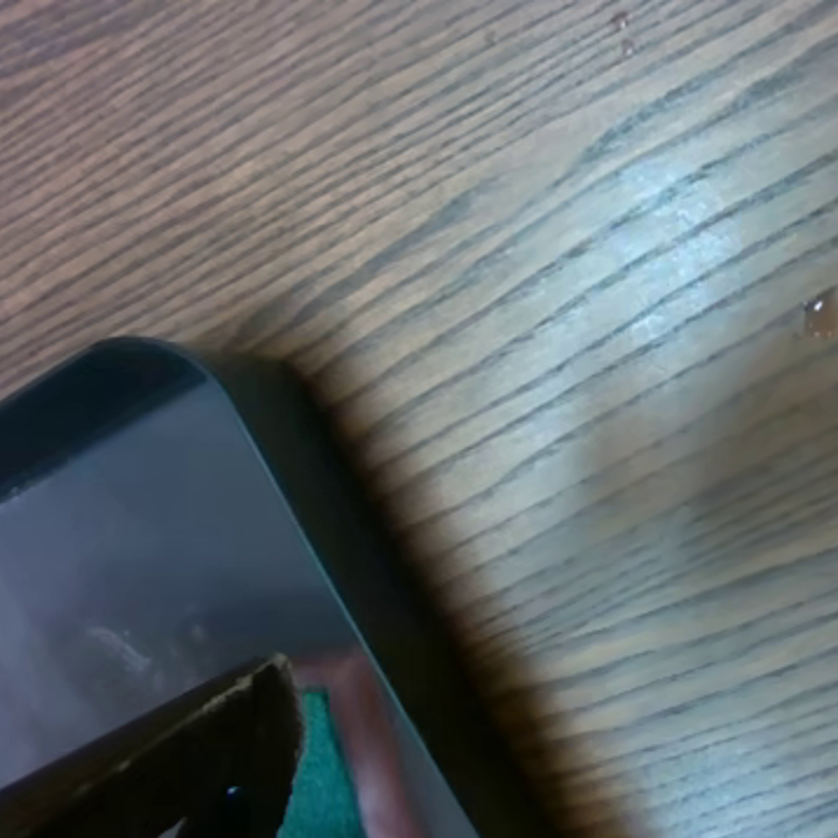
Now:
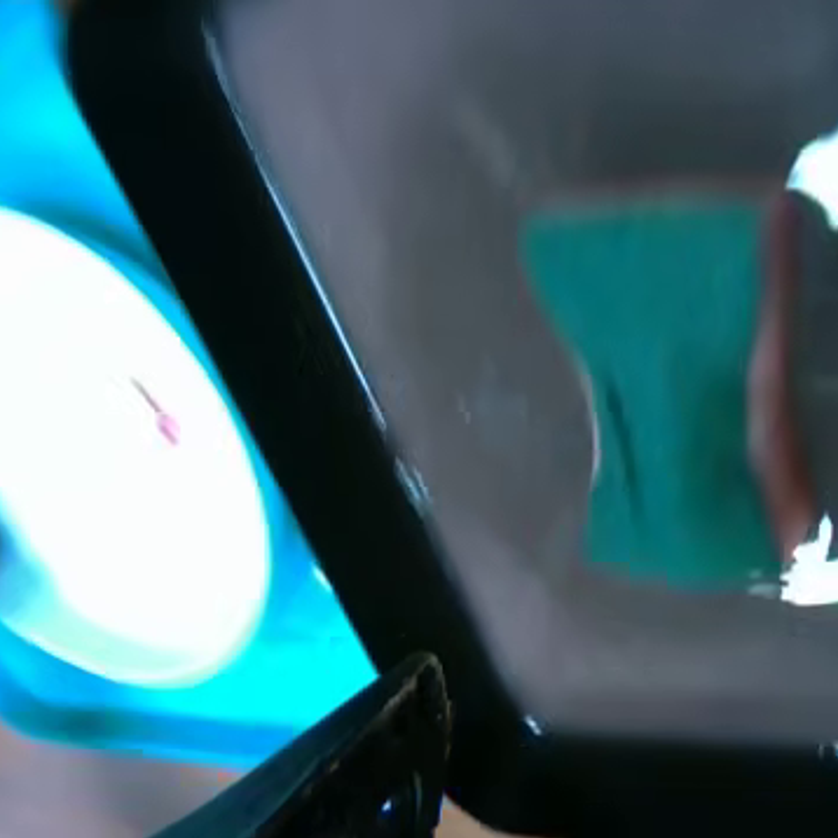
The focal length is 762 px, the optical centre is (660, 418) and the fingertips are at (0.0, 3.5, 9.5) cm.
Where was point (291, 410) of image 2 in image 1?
out of view
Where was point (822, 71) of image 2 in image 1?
[336, 565]
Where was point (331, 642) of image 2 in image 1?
out of view
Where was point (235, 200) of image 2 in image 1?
out of view
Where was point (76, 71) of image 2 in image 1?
out of view
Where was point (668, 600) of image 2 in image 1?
out of view
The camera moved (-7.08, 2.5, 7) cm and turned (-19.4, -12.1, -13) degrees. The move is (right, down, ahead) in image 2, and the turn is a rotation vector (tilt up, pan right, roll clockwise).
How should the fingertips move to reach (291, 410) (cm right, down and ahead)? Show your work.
Same point in image 1: out of view, so can't triangulate
Depth: about 22.4 cm
Right of the camera = (x - centre x) * depth / focal length = (291 - 660) * 22.4 / 762 = -10.8 cm
Down from the camera = (y - centre y) * depth / focal length = (410 - 418) * 22.4 / 762 = -0.2 cm
Offset = (right, down, depth) - fingertips = (-10.8, -0.2, 22.4) - (0.0, 3.5, 9.5) = (-10.8, -3.7, 12.9) cm
Between the fingers? no
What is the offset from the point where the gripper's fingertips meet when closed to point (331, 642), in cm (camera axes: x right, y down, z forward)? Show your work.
Same point in image 1: out of view, so can't triangulate
Depth: about 31.0 cm
Right of the camera = (x - centre x) * depth / focal length = (331 - 660) * 31.0 / 762 = -13.4 cm
Down from the camera = (y - centre y) * depth / focal length = (642 - 418) * 31.0 / 762 = 9.1 cm
Offset = (right, down, depth) - fingertips = (-13.4, 9.1, 31.0) - (0.0, 3.5, 9.5) = (-13.4, 5.6, 21.5) cm
Between the fingers? no
